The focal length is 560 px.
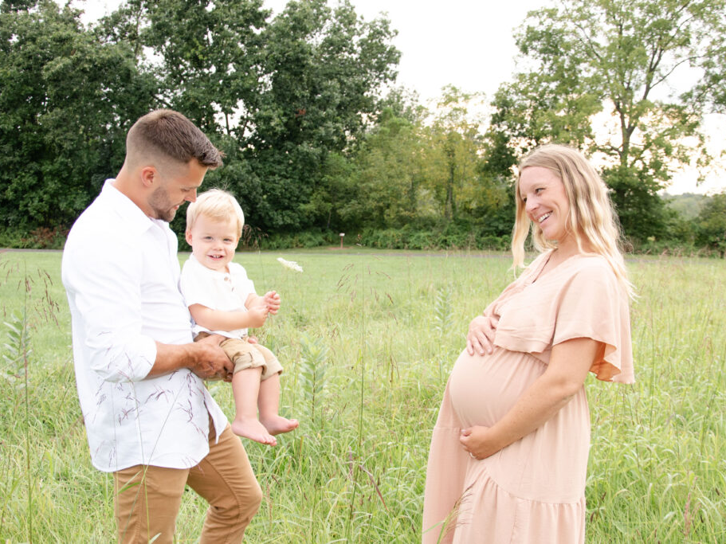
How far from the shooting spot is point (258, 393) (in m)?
2.34

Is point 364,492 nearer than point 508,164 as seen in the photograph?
Yes

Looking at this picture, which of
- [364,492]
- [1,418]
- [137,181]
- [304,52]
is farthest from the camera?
[304,52]

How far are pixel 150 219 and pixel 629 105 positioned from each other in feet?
97.3

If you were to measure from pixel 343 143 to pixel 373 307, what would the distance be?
77.1 ft

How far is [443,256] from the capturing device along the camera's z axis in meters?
11.7

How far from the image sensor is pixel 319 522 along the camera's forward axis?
2.62 m

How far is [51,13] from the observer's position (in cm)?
2649

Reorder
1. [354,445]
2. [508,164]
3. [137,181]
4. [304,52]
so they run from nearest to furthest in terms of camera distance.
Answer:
[137,181] < [354,445] < [304,52] < [508,164]

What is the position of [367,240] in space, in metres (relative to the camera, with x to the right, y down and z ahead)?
(0.22, -1.42, 24.71)

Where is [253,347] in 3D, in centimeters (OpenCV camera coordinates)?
(-44, 31, 226)

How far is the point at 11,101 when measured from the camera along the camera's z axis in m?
28.5

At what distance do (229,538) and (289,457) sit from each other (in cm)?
104

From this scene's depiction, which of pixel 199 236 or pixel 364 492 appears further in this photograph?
pixel 364 492

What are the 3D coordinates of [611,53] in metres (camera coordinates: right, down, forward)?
(12.11, -10.64, 26.78)

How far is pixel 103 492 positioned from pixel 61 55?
91.2 feet

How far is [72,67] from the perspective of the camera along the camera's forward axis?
24.7 meters

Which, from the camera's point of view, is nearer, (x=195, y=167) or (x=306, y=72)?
(x=195, y=167)

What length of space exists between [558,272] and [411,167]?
93.2ft

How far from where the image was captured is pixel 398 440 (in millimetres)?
3377

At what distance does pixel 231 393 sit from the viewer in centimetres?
422

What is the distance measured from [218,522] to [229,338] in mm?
714

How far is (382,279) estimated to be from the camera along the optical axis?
463 inches
